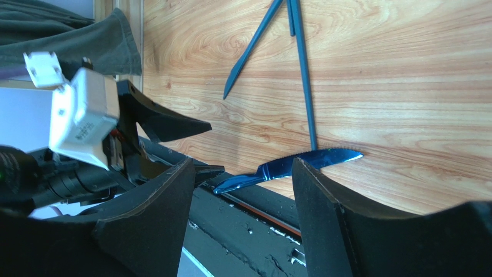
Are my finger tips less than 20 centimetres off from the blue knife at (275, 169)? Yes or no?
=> yes
